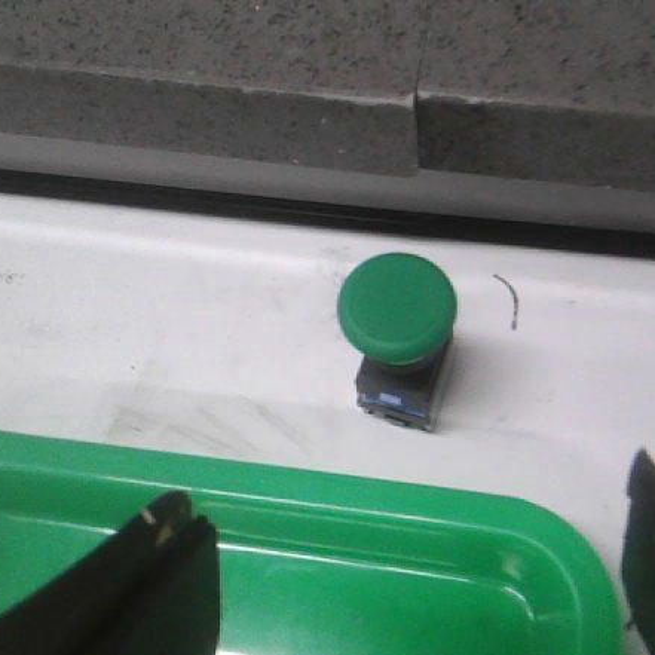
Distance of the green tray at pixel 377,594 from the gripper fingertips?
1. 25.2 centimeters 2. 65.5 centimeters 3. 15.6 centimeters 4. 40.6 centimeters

3

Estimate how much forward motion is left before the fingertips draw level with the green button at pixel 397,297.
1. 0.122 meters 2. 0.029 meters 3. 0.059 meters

1

